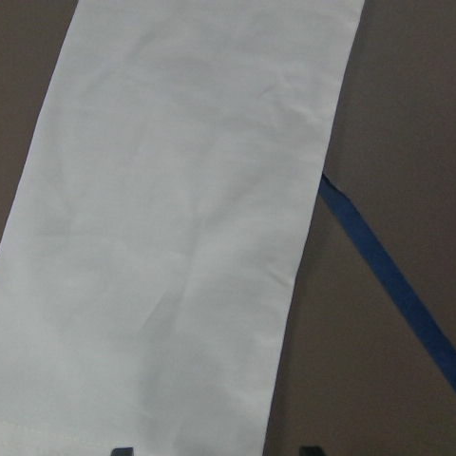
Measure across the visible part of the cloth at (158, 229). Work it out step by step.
Actual size: about 12.7 cm
Edge pixels: (16, 197), (298, 261)
Size in the image = sqrt((298 - 16)^2 + (261 - 197)^2) = 289 px
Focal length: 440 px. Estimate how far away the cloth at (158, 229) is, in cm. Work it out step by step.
Depth = focal length * actual size / size in the image = 440 * 12.7 / 289 = 19.3 cm
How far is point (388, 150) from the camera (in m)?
0.20
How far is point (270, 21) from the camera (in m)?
0.22
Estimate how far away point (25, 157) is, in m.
0.20
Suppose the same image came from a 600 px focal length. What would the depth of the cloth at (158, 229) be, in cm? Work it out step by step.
Depth = focal length * actual size / size in the image = 600 * 12.7 / 289 = 26.4 cm
